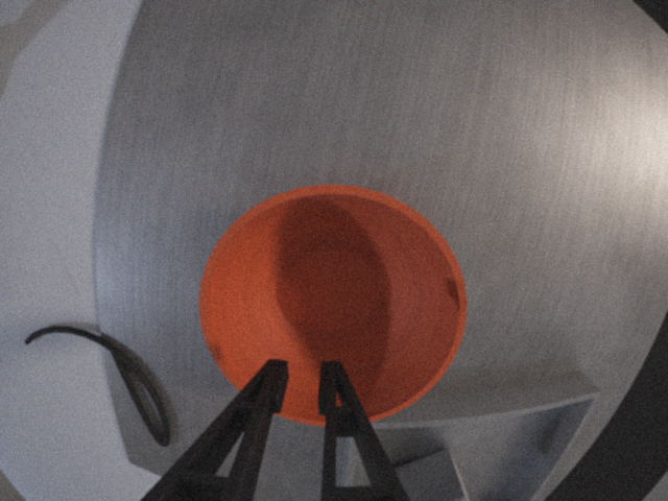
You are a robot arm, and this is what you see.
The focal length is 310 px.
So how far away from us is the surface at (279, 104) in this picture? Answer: approx. 12.8cm
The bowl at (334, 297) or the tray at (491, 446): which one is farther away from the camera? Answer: the tray
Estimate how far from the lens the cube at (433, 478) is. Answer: approx. 15.4cm
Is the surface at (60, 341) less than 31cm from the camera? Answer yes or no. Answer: yes
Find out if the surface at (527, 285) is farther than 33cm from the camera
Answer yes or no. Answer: no
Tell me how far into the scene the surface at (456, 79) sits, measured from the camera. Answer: approx. 12.3cm
